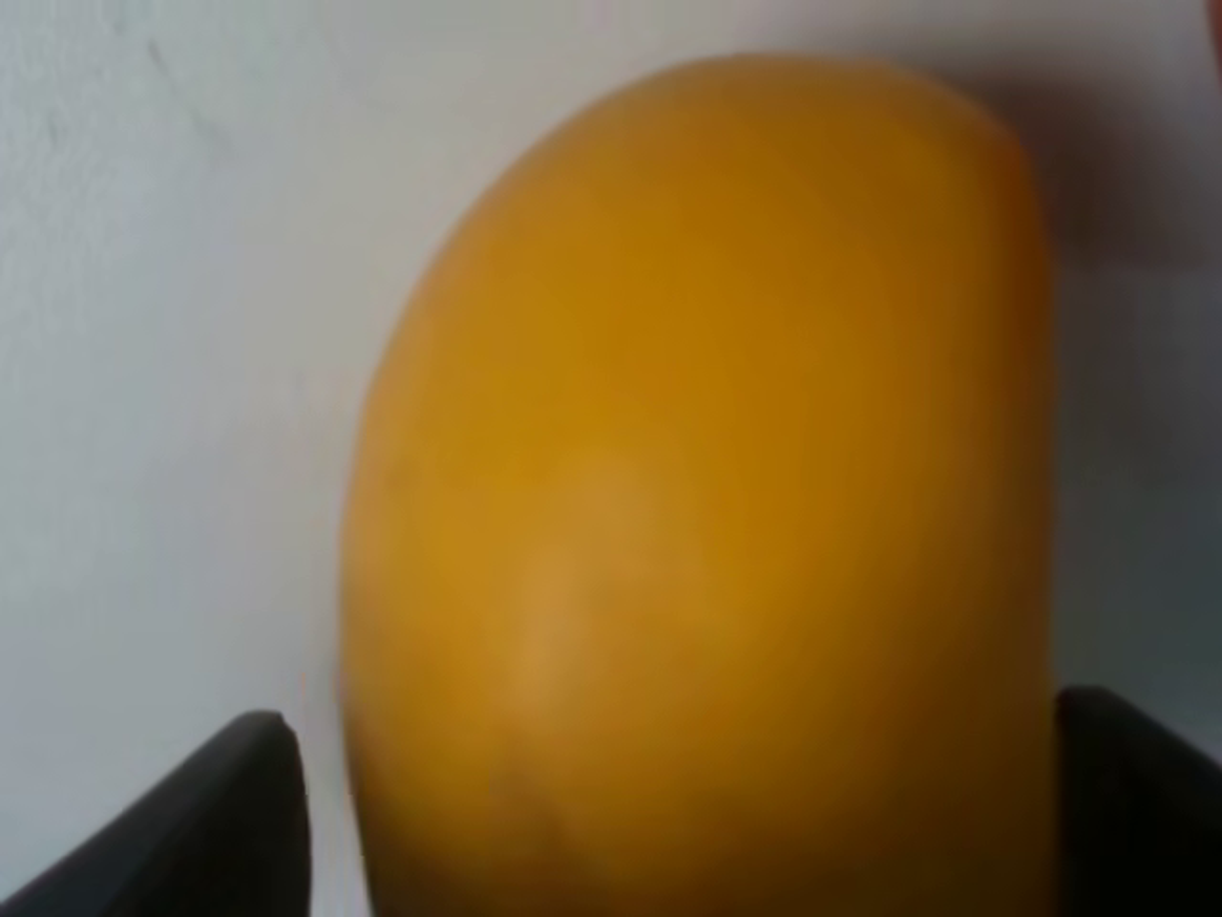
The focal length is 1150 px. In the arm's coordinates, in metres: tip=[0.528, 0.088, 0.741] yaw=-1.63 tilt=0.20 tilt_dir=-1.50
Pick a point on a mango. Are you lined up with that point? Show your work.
Mango: at (707, 518)
Spot straight below the gripper: (615, 650)
Error right in the image: about -0.003 m
Error up in the image: about 0.042 m
Image right, in the arm's axes = (cos(yaw), sin(yaw)) = (cos(-1.63), sin(-1.63)) = (-0.059, -0.998)
Image up, in the arm's axes = (-sin(yaw), cos(yaw)) = (0.998, -0.059)
Move = error right * image right + error up * image up = -0.003 * (-0.059, -0.998) + 0.042 * (0.998, -0.059) = (0.042, 0.001) m
Goal = tip + move = (0.528, 0.088) + (0.042, 0.001) = (0.570, 0.089) m
Length of the move = sqrt(0.042^2 + 0.001^2) = 0.042 m
Lined up (within 0.02 m)? 0.042 >= 0.02, so no
